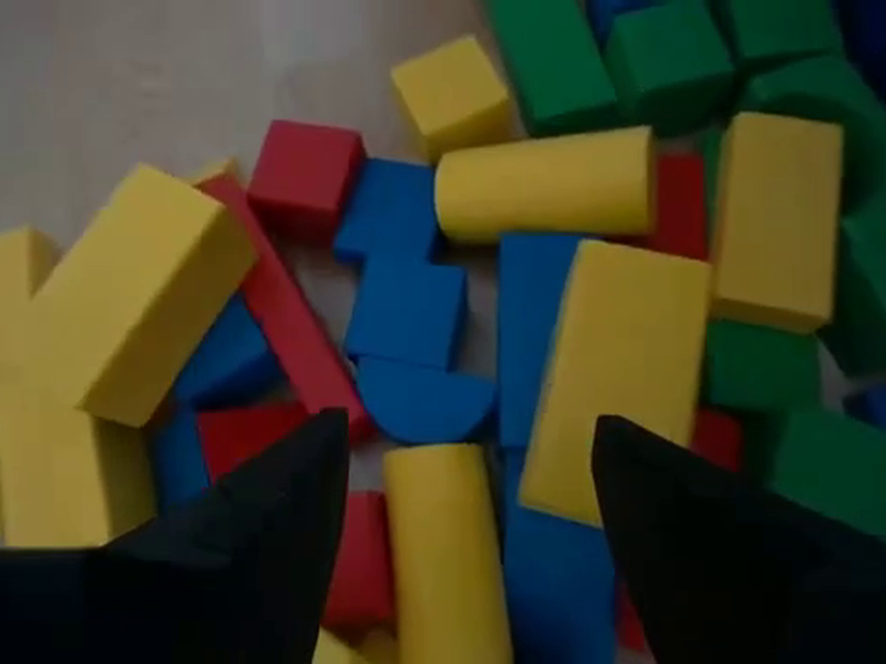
1. In terms of the image's left and right, which way does the yellow block at <783, 150> go to reach the rounded red block at <360, 600>?
Left
2. Taking the yellow block at <783, 150> as the starting point, is the rounded red block at <360, 600> up or down in the frame?
Down
